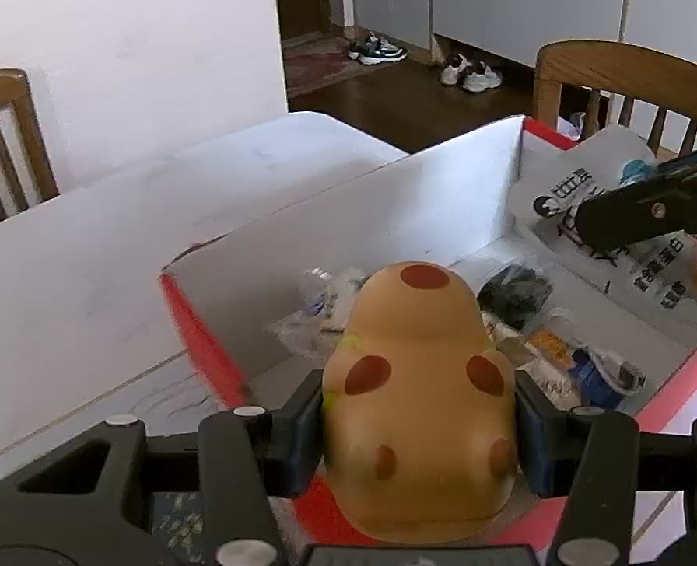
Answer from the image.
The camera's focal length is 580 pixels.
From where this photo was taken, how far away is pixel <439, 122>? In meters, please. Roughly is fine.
2.25 m.
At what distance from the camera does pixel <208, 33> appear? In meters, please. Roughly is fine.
1.17 m.
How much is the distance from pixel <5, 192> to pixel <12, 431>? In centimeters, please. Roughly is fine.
92 cm.
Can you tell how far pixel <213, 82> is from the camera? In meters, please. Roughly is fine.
1.25 m.
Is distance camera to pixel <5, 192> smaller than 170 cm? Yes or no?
Yes.
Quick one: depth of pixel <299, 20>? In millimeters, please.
3064 mm.
